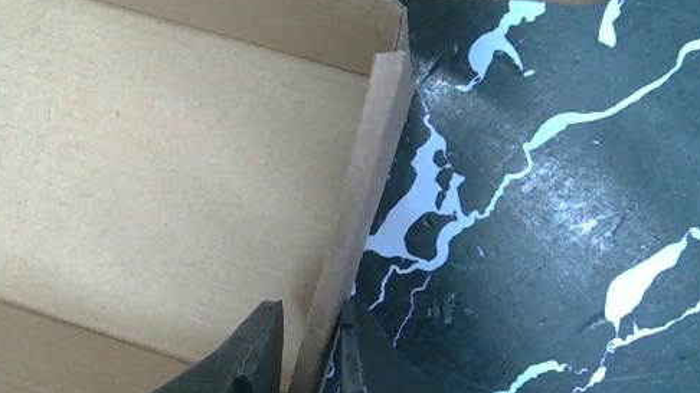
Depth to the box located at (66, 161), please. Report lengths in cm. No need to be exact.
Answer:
18 cm
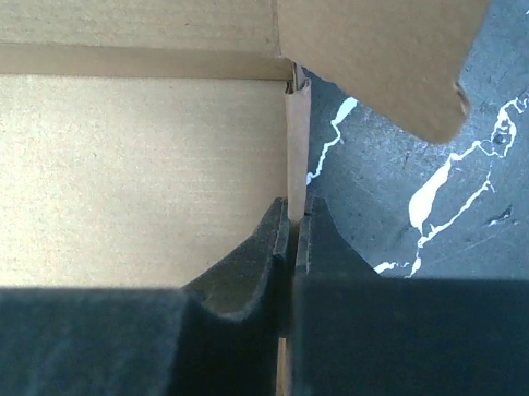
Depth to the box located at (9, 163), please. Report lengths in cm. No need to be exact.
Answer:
16 cm
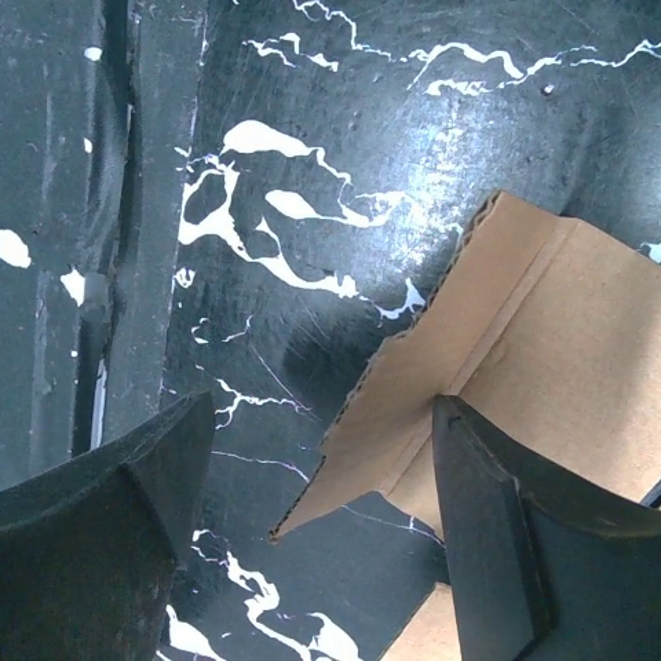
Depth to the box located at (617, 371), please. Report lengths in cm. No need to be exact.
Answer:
14 cm
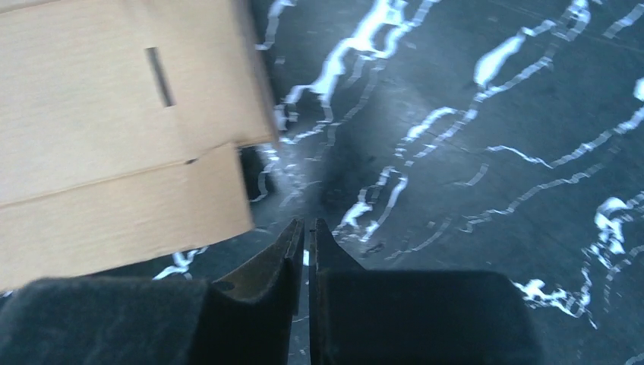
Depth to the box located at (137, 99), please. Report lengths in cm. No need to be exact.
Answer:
18 cm
